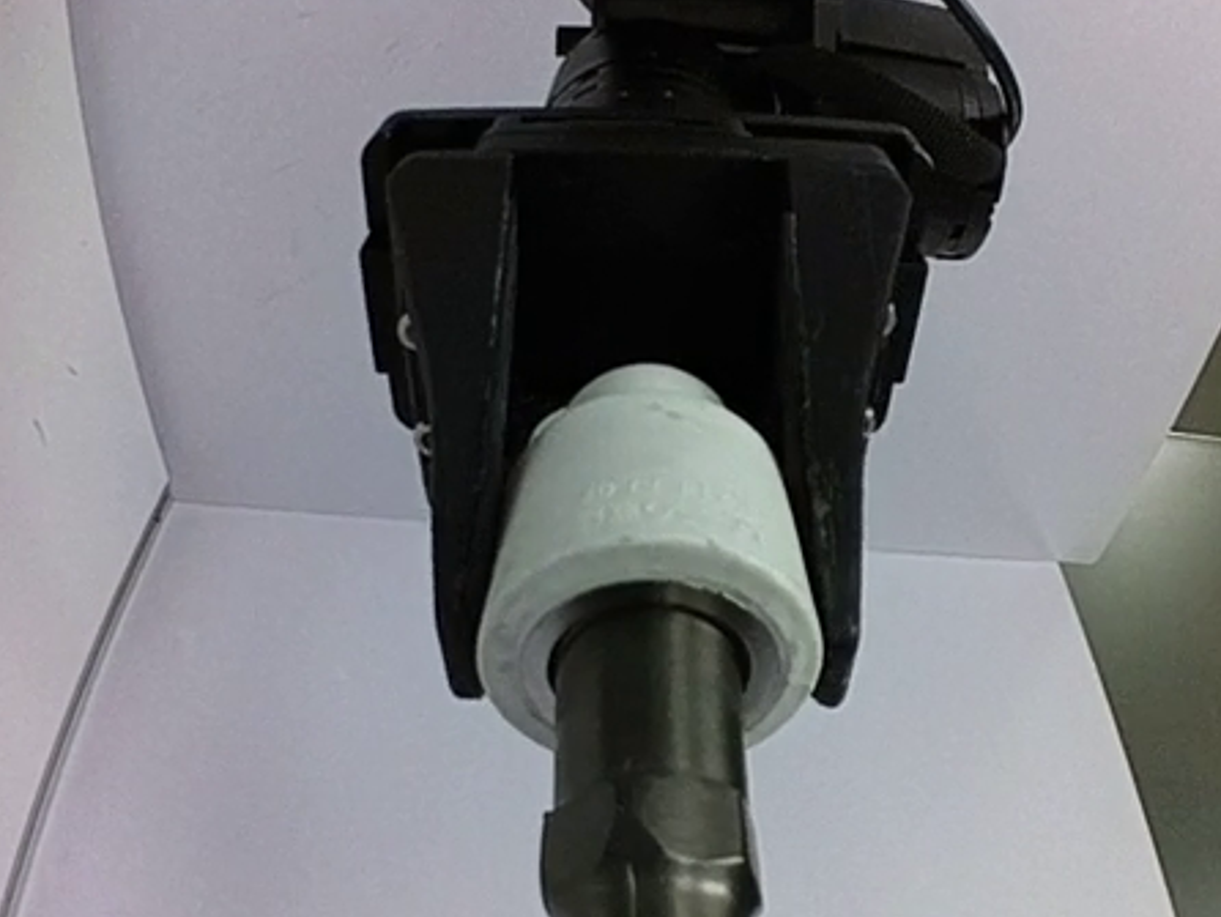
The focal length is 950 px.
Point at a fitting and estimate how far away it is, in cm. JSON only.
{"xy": [663, 551], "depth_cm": 9.1}
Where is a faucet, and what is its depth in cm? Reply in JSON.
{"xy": [663, 896], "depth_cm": 7.0}
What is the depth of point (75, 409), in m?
0.60
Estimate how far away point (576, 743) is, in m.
0.09
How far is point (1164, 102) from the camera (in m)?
0.63
